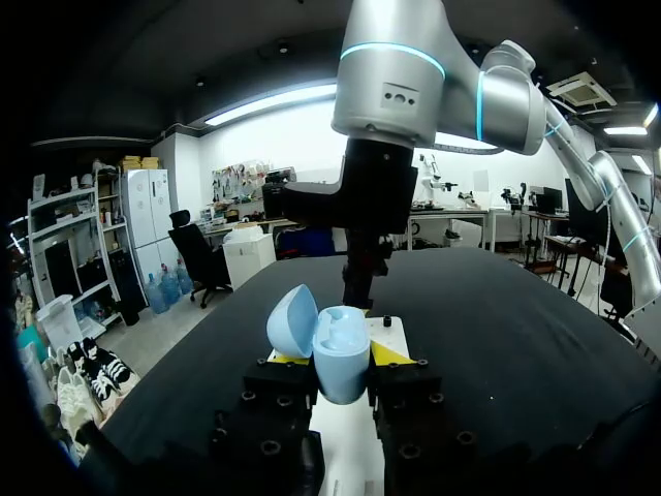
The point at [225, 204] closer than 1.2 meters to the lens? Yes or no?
No
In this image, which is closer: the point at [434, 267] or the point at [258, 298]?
The point at [258, 298]
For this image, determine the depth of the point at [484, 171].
Approximately 2.20 meters
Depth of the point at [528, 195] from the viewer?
Approximately 2.38 meters
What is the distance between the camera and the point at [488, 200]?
Approximately 2.23 meters
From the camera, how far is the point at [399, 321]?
Approximately 0.28 meters
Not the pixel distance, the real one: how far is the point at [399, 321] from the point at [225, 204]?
Approximately 3.61 meters
